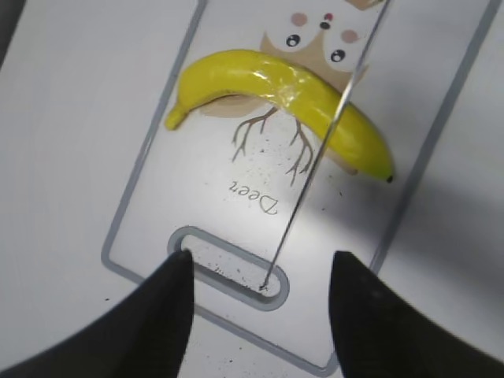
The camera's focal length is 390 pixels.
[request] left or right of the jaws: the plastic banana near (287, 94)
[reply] right
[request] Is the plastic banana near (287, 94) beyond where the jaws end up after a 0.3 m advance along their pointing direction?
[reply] Nope.
